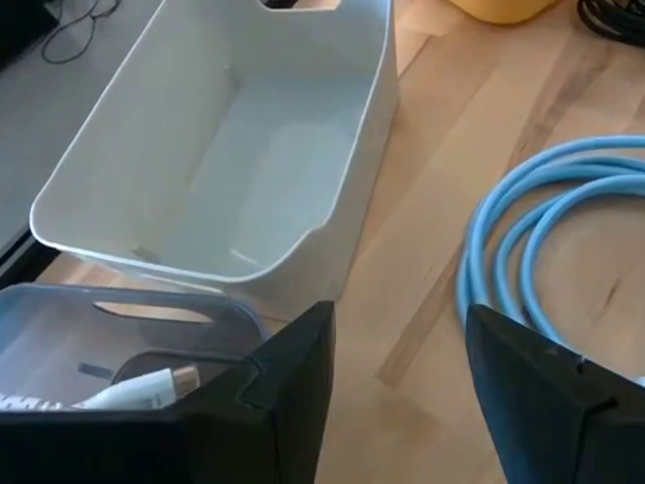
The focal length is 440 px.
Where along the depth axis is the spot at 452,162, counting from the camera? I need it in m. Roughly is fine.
The spot at 452,162 sits about 0.25 m away.

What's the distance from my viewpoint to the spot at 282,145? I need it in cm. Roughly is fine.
Somewhere near 29 cm.

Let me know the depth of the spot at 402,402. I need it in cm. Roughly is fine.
Depth: 20 cm.

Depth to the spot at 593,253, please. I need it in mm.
Roughly 206 mm.

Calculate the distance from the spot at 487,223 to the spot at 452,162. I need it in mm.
It's about 56 mm.

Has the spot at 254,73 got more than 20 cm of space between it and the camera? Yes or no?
Yes

